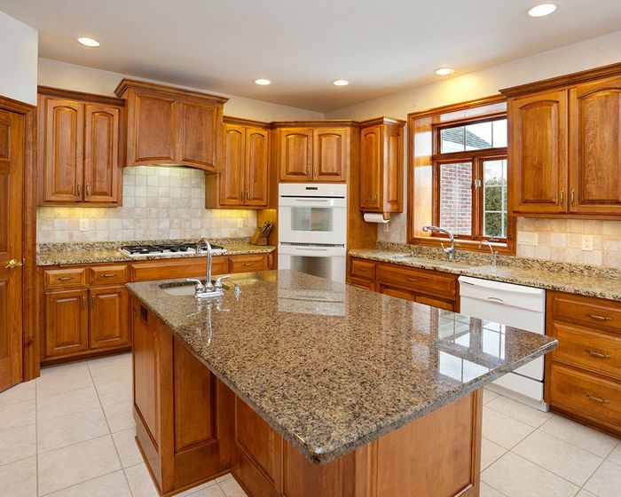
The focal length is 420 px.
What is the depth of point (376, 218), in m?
4.531
